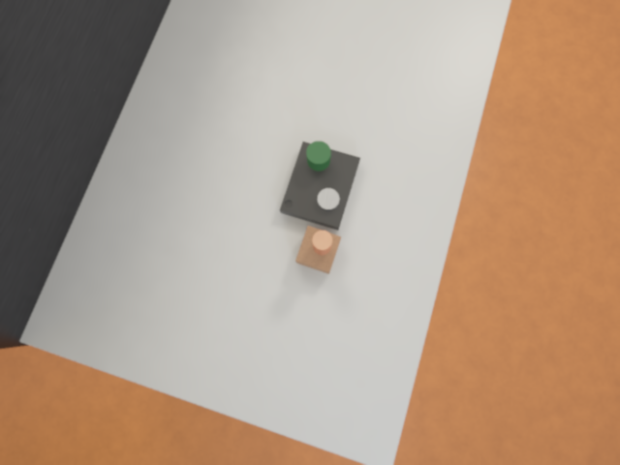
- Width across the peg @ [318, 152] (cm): 4.8
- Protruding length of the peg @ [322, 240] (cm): 6.7
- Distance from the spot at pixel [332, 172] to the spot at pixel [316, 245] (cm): 18.6
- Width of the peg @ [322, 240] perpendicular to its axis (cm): 3.5
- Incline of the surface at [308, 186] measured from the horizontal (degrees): 0
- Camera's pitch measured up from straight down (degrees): 11
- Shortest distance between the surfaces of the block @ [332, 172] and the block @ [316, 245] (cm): 1.6
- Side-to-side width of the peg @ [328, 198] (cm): 4.4
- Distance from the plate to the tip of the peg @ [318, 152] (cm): 3.9
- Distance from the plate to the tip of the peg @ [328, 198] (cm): 1.1
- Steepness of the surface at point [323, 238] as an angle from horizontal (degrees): 0
